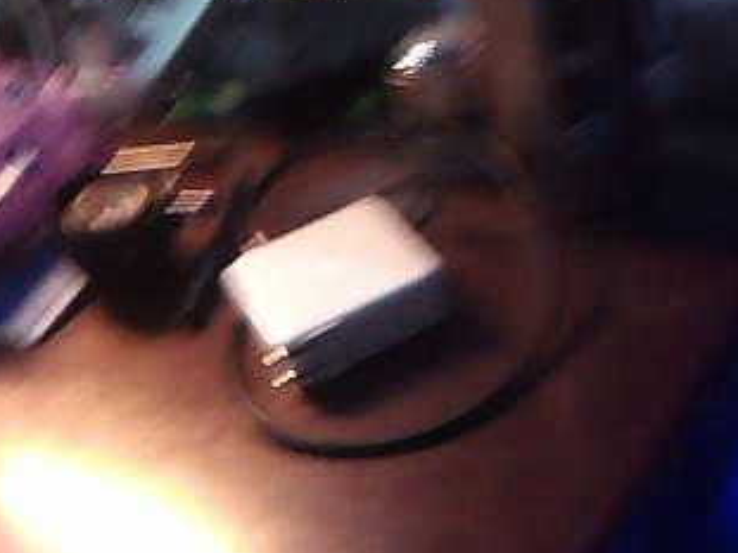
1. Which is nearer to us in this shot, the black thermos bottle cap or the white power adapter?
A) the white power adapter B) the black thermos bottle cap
A) the white power adapter
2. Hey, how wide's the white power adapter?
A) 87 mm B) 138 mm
A) 87 mm
